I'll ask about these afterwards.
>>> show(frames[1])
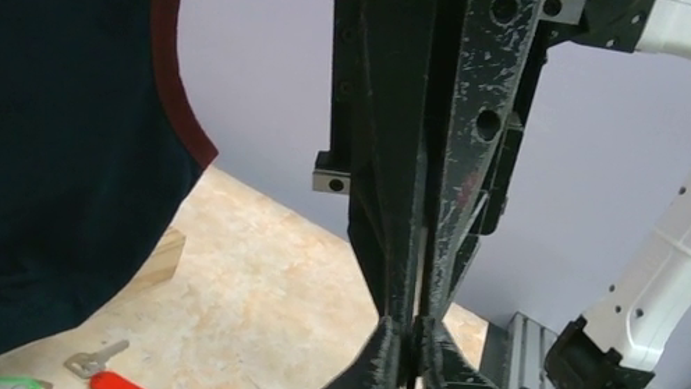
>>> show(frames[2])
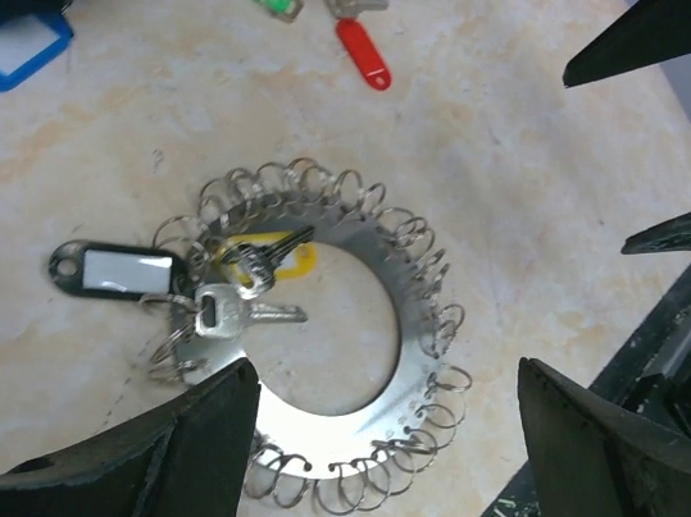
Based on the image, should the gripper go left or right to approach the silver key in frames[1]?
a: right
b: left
b
